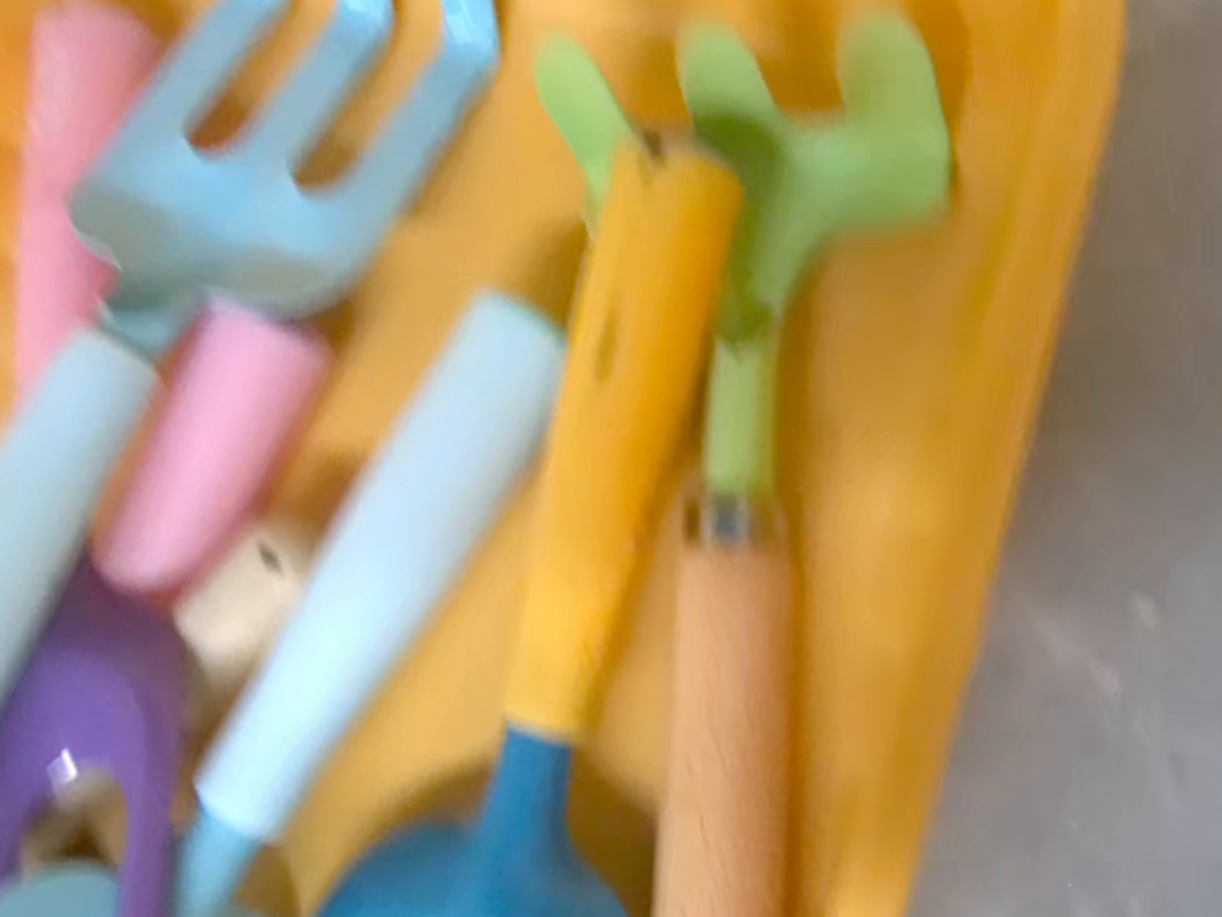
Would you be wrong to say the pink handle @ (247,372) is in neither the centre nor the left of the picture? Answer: yes
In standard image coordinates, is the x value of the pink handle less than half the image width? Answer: yes
